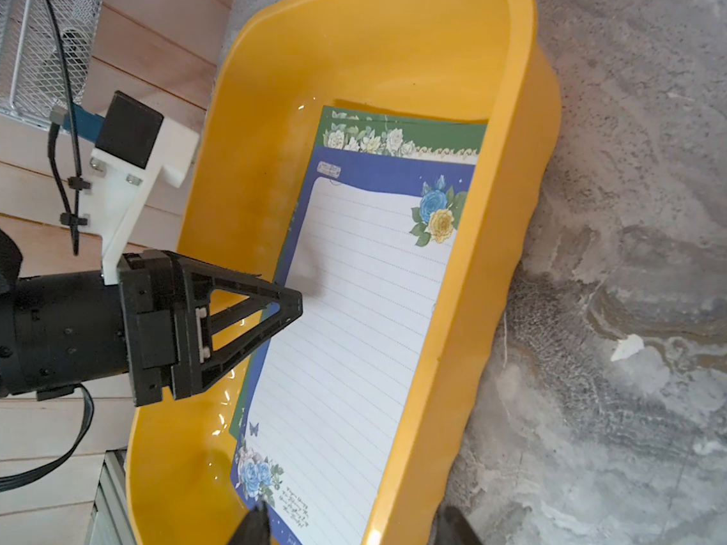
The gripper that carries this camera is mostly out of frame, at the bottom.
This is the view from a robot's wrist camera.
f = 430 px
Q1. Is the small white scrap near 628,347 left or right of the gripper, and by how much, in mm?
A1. right: 105

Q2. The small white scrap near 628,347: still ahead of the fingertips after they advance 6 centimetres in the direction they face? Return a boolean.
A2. true

